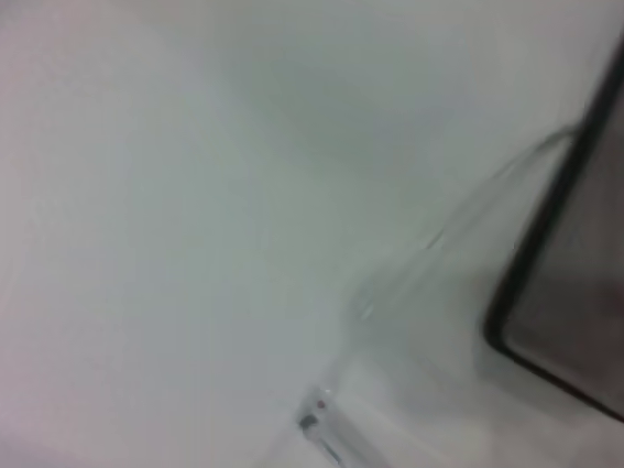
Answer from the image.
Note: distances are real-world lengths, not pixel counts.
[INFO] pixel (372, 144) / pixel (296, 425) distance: 0.10 meters
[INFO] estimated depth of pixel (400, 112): 0.24 meters
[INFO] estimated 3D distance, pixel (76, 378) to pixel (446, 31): 0.18 meters
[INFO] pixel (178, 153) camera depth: 0.23 meters
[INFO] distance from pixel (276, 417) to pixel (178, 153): 0.10 meters
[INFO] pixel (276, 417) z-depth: 0.24 meters
